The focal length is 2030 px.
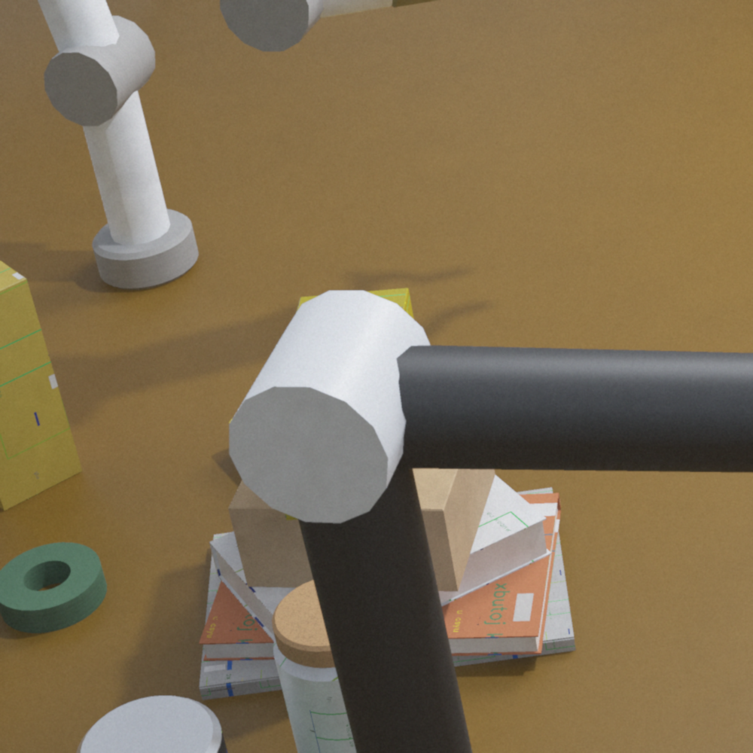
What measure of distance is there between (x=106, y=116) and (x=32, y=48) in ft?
2.074

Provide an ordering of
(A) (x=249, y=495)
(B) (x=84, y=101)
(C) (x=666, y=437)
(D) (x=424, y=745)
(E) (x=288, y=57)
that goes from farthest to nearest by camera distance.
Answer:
1. (E) (x=288, y=57)
2. (B) (x=84, y=101)
3. (A) (x=249, y=495)
4. (D) (x=424, y=745)
5. (C) (x=666, y=437)

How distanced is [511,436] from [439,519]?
47.4 centimetres

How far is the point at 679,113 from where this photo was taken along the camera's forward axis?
5.928ft

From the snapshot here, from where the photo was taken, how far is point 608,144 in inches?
69.99

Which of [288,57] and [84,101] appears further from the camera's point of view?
[288,57]

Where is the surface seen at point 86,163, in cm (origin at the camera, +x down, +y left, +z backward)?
(-20.1, 27.4, -192.3)

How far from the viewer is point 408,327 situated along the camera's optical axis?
711mm

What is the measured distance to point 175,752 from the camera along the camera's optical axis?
1143 millimetres

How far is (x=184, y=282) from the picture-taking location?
5.541ft

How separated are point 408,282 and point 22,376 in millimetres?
355

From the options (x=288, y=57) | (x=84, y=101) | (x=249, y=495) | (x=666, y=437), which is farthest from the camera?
(x=288, y=57)

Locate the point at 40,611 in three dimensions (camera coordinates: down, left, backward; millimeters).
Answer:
(151, 216, -1305)

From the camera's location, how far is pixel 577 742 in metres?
1.147

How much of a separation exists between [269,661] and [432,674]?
498mm

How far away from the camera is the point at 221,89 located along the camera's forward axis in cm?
202.0

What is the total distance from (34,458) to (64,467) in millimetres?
27

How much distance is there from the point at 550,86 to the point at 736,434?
1.220 meters

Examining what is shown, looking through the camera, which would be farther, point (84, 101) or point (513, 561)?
point (84, 101)

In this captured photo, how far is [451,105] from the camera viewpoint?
1.901 metres

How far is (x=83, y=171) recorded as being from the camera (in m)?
1.910

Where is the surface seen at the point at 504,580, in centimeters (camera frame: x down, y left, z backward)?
(12.5, -7.8, -124.4)
